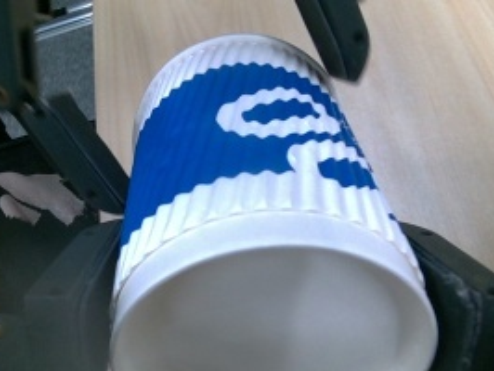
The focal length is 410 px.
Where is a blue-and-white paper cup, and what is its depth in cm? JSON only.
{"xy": [273, 344], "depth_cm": 6.8}
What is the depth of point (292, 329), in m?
0.066
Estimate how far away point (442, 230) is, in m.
0.164
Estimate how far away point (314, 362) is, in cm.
7.1
